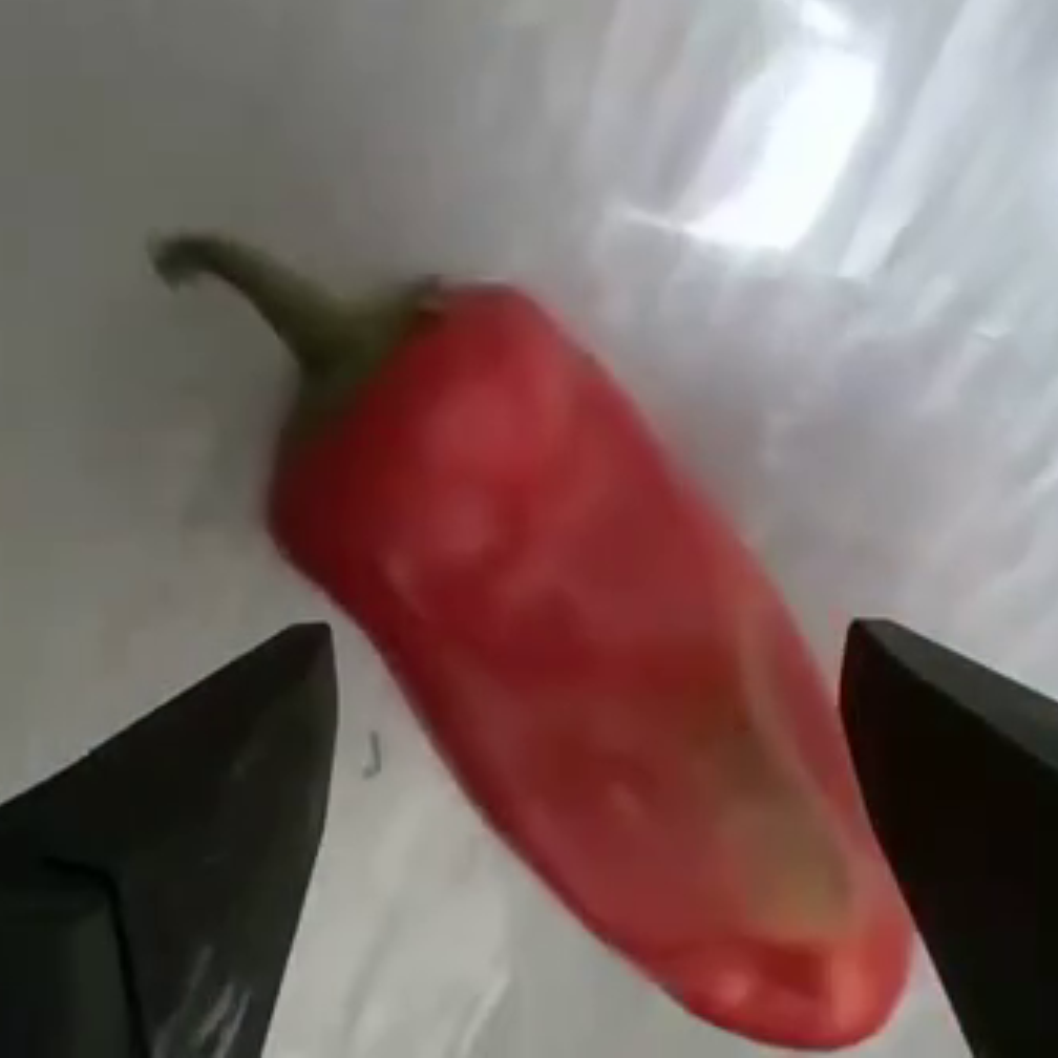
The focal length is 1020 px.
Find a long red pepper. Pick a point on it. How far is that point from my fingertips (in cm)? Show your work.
Where the fingertips would meet: pixel (582, 669), depth: about 10.9 cm
Long red pepper: pixel (558, 659), depth: about 11.3 cm
Forward = object depth - fingertip depth = 11.3 - 10.9 = 0.4 cm
Right of the fingertips: about -0.2 cm
Down from the fingertips: about 0.0 cm
Distance = sqrt(forward^2 + right^2 + down^2) = sqrt(0.4^2 + (-0.2)^2 + 0.0^2) = 0.4 cm
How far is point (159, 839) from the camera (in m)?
0.064
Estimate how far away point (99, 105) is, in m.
0.121
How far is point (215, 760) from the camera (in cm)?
7.4
